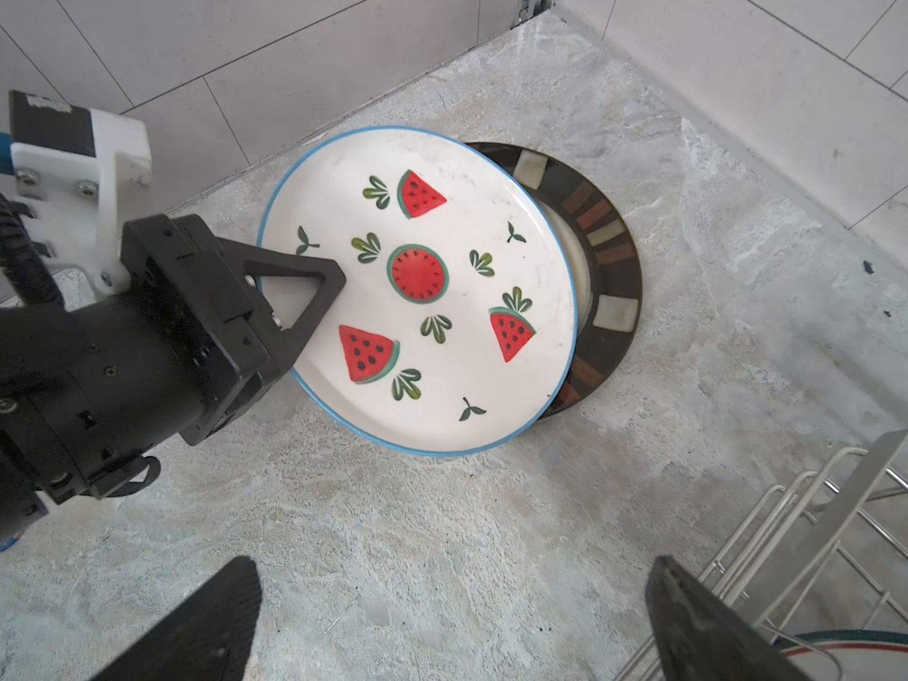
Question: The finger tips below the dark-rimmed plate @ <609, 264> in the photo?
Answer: yes

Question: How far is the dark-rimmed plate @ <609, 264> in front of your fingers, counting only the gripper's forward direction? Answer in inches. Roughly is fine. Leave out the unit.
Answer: 9

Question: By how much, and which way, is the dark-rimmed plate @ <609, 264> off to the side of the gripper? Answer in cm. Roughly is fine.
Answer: 12 to the right

